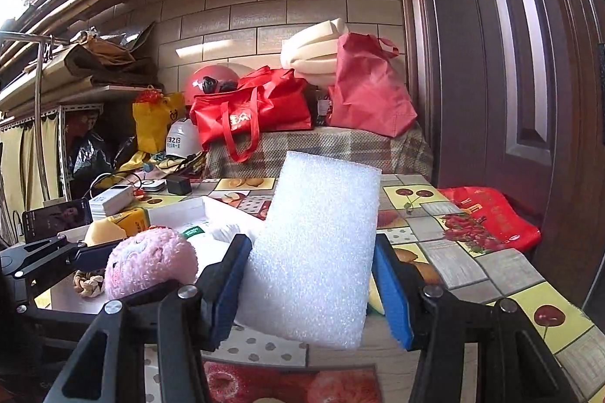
Depth estimate for the white foam block at column 318, row 258, please. (Unit: mm) Leave out the unit. 105
Does the white foam block at column 318, row 258 measure wider than 100 mm across? True or false? False
